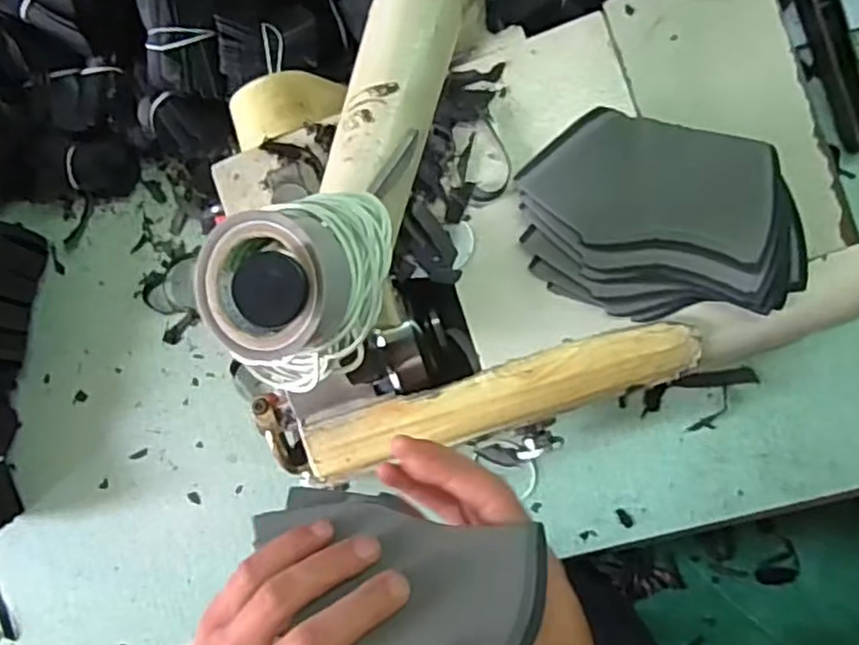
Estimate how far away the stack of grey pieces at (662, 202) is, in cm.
38.9
